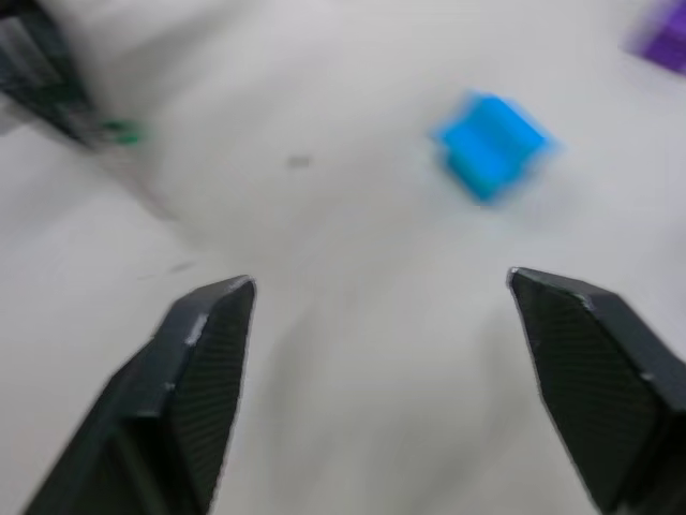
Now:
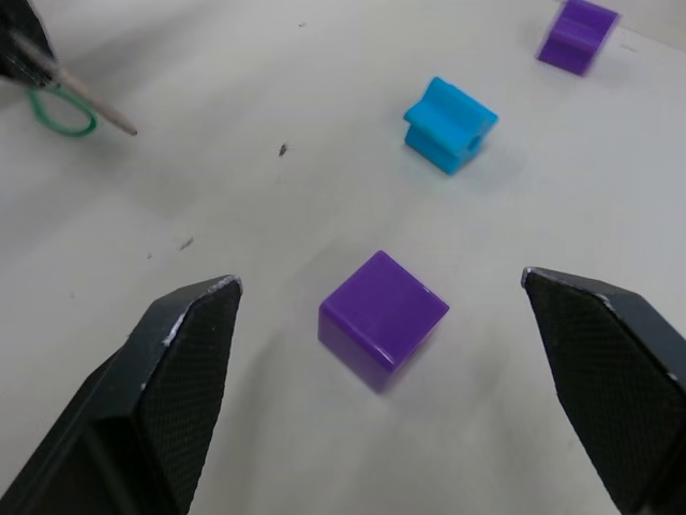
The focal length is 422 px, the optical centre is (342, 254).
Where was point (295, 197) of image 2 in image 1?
[313, 233]
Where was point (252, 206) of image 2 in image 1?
[267, 242]
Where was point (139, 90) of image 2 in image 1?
[162, 102]
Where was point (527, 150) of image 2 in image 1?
[594, 175]
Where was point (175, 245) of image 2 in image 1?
[184, 285]
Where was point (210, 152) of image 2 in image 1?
[228, 177]
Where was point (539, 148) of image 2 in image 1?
[610, 172]
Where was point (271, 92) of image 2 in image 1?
[299, 101]
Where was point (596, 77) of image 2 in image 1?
out of view
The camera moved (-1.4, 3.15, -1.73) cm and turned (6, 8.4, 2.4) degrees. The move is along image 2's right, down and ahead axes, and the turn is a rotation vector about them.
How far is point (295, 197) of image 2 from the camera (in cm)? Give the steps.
Match in image 1: (313, 233)
Lens distortion: small
Without the rotation = (313, 233) rotated by (-6, -8.4, -2.4) degrees = (250, 280)
Parallax in y = 280 − 197 = 83 px
Pixels from centre = 280 − 254 = 26 px
Depth = (focal length × move down − pixels from centre × move ahead) / parallax = (422 × 3.15 − 26 × (-1.73)) / 83 = (1329.3 − (-44.98)) / 83 = 1374.28 / 83 = 16.6 cm
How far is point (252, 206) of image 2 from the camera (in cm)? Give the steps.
Match in image 1: (267, 242)
Lens distortion: small
Without the rotation = (267, 242) rotated by (-6, -8.4, -2.4) degrees = (201, 291)
Parallax in y = 291 − 206 = 85 px
Pixels from centre = 291 − 254 = 37 px
Depth = (focal length × move down − pixels from centre × move ahead) / parallax = (422 × 3.15 − 37 × (-1.73)) / 85 = (1329.3 − (-64.01)) / 85 = 1393.31 / 85 = 16.4 cm
